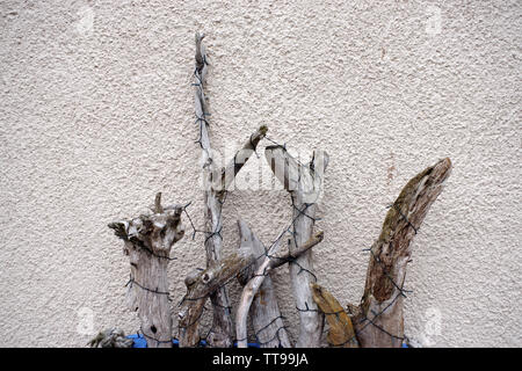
distance from the gnarled wood stump at pixel (151,268) to the curved wooden stump at pixel (396,261) is roughly 66 cm
From the weathered driftwood branch at pixel (217,196) to pixel (211,191) it is 2 cm.
A straight line from pixel (65,276) to pixel (107,107) would be 58 cm long.
Measured from the camera, the weathered driftwood branch at pixel (217,196) is 123 cm away.
Of the gnarled wood stump at pixel (151,268) and pixel (107,107), the shallower in depth is the gnarled wood stump at pixel (151,268).
